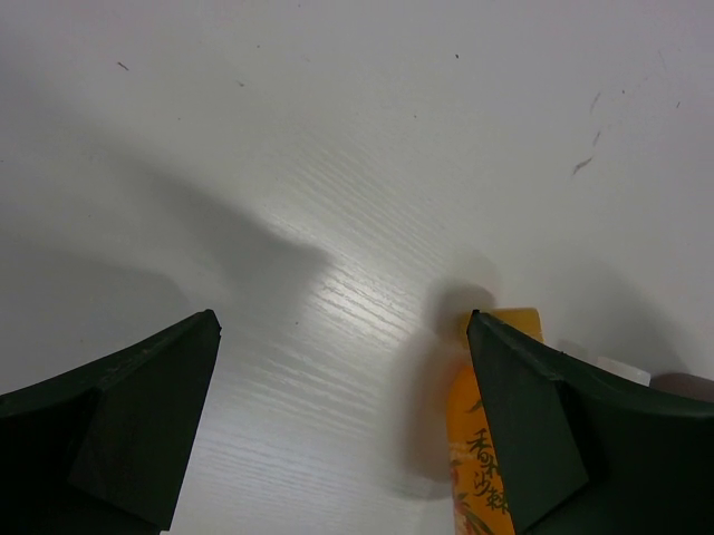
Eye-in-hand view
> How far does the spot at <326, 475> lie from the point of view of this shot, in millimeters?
219
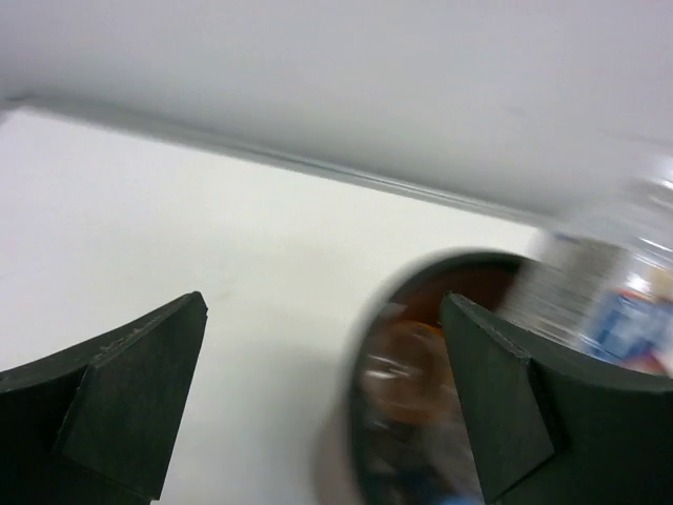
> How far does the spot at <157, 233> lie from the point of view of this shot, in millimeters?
497
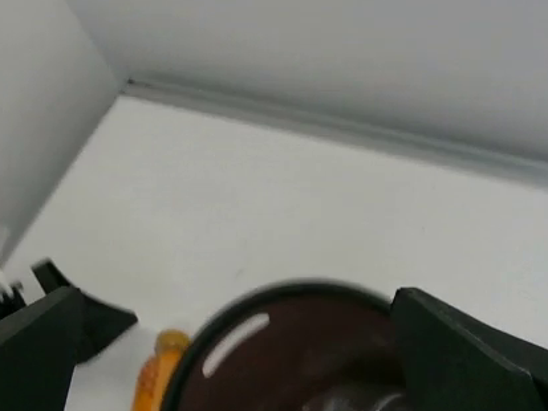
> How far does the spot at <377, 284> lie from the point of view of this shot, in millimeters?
591
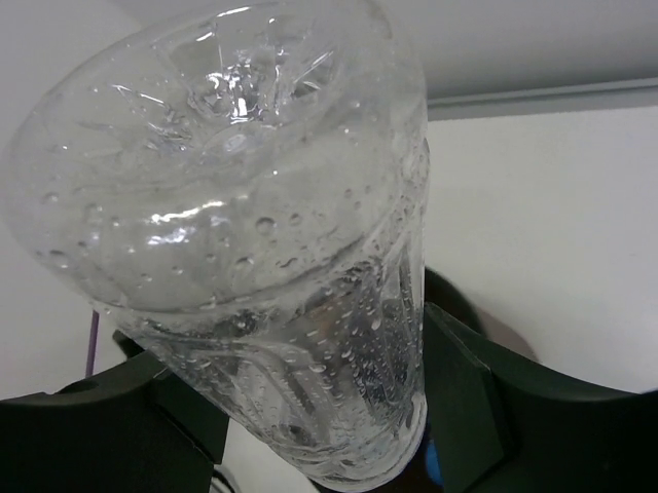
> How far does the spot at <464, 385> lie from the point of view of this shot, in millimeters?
94
